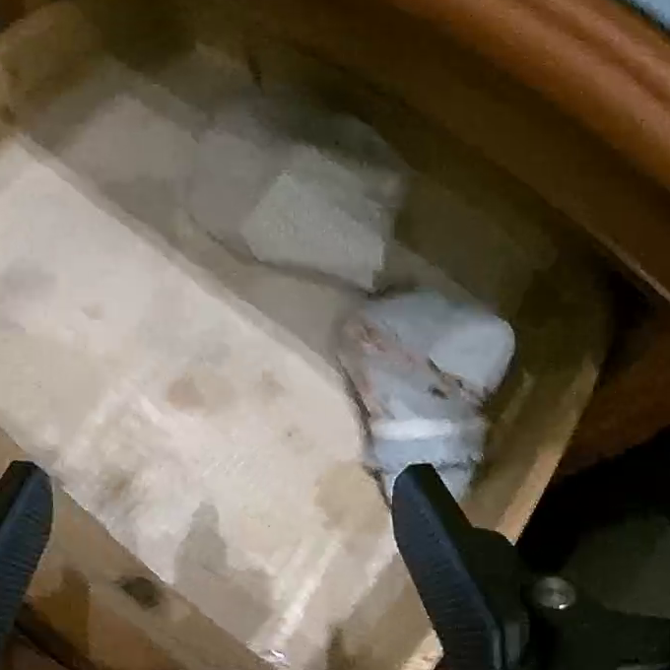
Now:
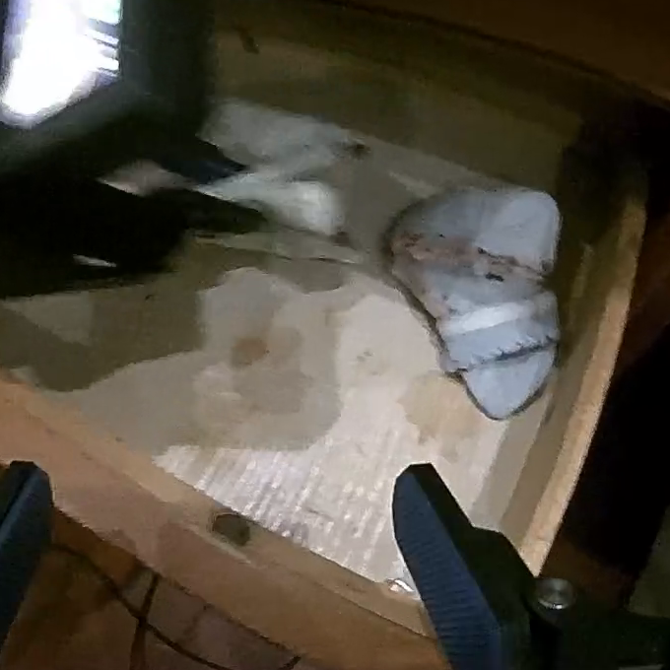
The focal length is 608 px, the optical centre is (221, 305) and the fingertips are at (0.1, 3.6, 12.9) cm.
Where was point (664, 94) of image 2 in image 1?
[656, 286]
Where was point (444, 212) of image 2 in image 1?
[405, 312]
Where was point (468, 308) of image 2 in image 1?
[404, 415]
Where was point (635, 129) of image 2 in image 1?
[610, 287]
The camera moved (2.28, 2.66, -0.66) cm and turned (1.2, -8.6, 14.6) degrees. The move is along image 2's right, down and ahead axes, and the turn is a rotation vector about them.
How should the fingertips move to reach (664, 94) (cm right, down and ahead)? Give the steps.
In image 1: (656, 286)
Lens distortion: too large to triangulate
Estimated depth: about 15.9 cm
Right of the camera: about 15.3 cm
Down from the camera: about -7.3 cm
Offset = (right, down, depth) - fingertips = (15.3, -7.3, 15.9) - (0.1, 3.6, 12.9) = (15.2, -10.9, 3.0) cm
Between the fingers? no
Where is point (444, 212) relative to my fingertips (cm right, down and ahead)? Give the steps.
In image 1: (405, 312)
Lens distortion: too large to triangulate
Estimated depth: about 28.0 cm
Right of the camera: about 10.9 cm
Down from the camera: about -4.5 cm
Offset = (right, down, depth) - fingertips = (10.9, -4.5, 28.0) - (0.1, 3.6, 12.9) = (10.8, -8.1, 15.1) cm
Between the fingers? no
